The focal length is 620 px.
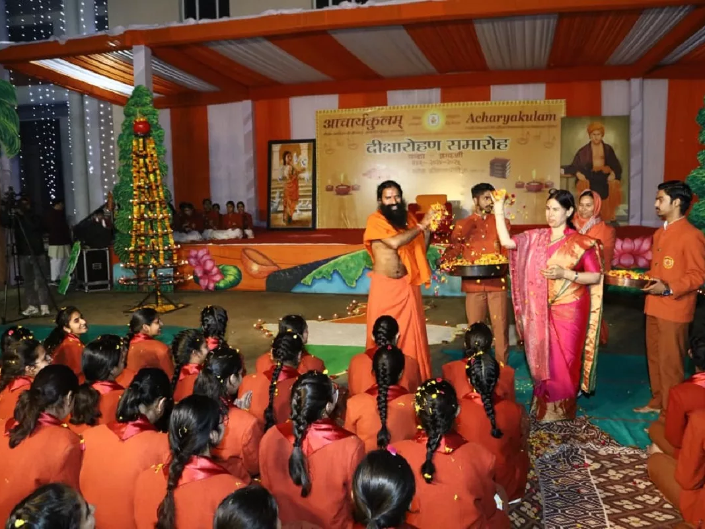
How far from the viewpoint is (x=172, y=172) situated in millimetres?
13868

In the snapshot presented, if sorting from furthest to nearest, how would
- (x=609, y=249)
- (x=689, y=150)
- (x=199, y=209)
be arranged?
1. (x=199, y=209)
2. (x=689, y=150)
3. (x=609, y=249)

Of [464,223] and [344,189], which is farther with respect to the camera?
[344,189]

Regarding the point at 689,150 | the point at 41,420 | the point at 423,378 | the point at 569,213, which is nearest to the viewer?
the point at 41,420

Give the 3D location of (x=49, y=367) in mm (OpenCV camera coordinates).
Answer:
(-1222, 414, 2548)

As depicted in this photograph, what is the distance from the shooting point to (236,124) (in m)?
13.3

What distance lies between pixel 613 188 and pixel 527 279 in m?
8.07

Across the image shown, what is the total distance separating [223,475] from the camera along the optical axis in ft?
6.51

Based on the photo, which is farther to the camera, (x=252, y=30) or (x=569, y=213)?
(x=252, y=30)

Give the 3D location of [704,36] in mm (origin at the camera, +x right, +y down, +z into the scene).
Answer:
(5168, -3347, 9072)

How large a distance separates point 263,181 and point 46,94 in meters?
6.15

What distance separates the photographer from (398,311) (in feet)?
14.8

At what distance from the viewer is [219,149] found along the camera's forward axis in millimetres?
13498

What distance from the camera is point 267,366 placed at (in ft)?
11.5

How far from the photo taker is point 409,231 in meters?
4.39

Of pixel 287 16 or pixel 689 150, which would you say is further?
pixel 689 150

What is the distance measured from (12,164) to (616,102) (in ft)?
44.8

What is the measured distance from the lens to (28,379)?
306 cm

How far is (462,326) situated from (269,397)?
426 centimetres

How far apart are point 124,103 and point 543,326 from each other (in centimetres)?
1131

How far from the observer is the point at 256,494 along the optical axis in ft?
5.10

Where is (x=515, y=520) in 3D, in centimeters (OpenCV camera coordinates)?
(77, 121, 294)

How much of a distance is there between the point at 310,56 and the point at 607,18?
4533 mm
